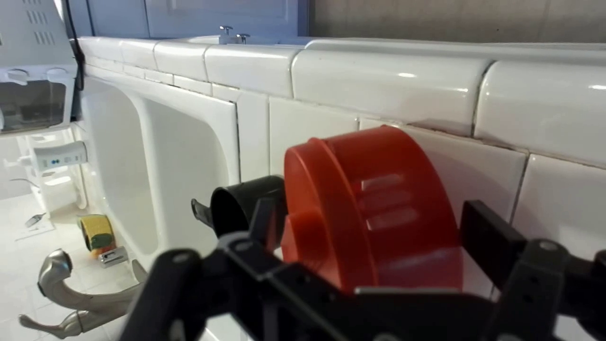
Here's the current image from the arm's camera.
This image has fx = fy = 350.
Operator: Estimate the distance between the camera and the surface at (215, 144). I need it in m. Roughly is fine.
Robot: 0.82 meters
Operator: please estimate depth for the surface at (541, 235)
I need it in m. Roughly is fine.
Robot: 0.19 meters
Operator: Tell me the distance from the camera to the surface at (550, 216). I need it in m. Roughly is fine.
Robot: 0.18 meters
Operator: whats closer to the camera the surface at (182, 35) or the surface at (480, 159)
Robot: the surface at (480, 159)
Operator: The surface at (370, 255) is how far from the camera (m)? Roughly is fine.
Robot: 0.15 meters
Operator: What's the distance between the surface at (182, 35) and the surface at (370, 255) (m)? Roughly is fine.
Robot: 1.15 meters
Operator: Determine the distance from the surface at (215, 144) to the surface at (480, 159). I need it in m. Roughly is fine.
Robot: 0.69 meters
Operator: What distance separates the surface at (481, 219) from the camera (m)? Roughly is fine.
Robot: 0.14 meters
